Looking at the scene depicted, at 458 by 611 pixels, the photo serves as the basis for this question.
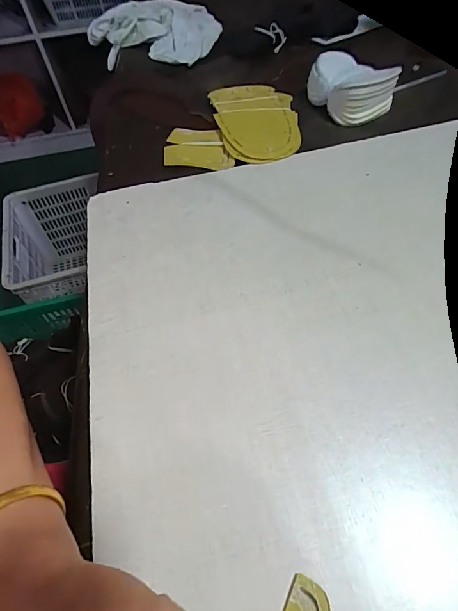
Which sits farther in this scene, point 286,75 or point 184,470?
point 286,75

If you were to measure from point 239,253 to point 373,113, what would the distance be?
0.295 metres

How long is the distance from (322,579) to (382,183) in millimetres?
363

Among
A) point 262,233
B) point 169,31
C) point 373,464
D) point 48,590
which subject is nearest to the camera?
point 48,590

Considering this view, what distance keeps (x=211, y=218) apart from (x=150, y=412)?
0.198 meters

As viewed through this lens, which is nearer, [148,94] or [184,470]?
[184,470]

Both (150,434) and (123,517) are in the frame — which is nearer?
(123,517)

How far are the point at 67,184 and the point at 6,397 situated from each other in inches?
45.75

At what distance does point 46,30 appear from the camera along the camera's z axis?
166.6cm

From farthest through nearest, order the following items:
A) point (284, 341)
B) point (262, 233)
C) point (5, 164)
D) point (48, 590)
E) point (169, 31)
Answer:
point (5, 164) > point (169, 31) > point (262, 233) > point (284, 341) > point (48, 590)

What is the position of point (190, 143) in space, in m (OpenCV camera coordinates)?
(-0.047, -0.200, 0.448)

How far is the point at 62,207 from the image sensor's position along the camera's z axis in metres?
1.277

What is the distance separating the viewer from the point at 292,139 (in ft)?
1.441

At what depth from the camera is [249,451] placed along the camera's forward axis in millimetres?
230

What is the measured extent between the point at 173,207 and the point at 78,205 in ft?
3.494

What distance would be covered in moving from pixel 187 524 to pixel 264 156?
14.52 inches

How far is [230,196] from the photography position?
15.00 inches

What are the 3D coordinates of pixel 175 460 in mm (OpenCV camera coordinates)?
(-34, 98, 229)

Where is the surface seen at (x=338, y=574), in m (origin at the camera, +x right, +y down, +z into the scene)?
(0.058, 0.143, 0.192)

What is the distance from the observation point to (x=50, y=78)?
171.6 cm

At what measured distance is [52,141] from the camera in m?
1.891

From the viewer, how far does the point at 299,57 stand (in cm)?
60.2

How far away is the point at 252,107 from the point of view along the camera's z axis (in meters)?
0.485
